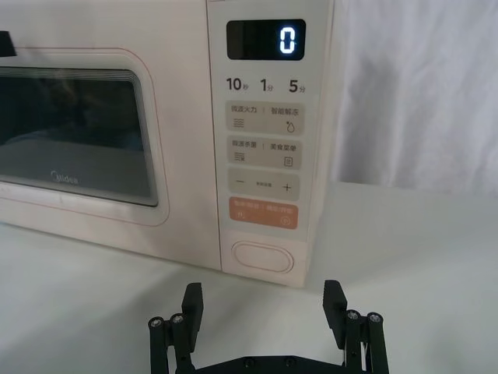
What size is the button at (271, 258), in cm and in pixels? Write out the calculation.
Real size ≈ 5.8 cm
Edges: (231, 250), (294, 263)
Size in the image = √((294 - 231)² + (263 - 250)²) = 64 px
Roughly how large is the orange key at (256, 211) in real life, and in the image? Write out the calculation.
Real size ≈ 5.7 cm
Edges: (230, 208), (297, 217)
Size in the image = √((297 - 230)² + (217 - 208)²) = 68 px
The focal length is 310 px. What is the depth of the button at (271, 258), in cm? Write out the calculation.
Distance from the camera = focal length · real size / size in the image = 310 · 5.8 / 64 = 28.1 cm
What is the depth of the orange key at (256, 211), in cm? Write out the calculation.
Distance from the camera = focal length · real size / size in the image = 310 · 5.7 / 68 = 26.0 cm
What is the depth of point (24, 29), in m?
0.244
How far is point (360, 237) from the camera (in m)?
0.374
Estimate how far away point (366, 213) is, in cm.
42.2
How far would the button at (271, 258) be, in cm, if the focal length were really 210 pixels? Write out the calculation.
Distance from the camera = focal length · real size / size in the image = 210 · 5.8 / 64 = 19.0 cm
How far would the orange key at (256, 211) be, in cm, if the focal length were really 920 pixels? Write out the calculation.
Distance from the camera = focal length · real size / size in the image = 920 · 5.7 / 68 = 77.1 cm
